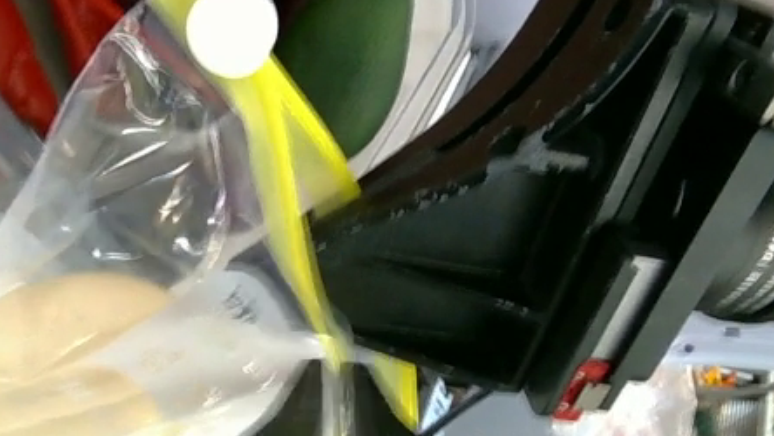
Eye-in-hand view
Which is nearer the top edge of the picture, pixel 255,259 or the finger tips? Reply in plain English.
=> Pixel 255,259 is closer to the top edge than the finger tips.
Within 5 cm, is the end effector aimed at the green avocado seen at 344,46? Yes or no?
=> Yes.
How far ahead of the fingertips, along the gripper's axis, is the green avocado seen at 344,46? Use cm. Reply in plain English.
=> 18.0 cm along the approach axis.
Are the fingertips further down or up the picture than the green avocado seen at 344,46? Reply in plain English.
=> The fingertips are further down in the picture.
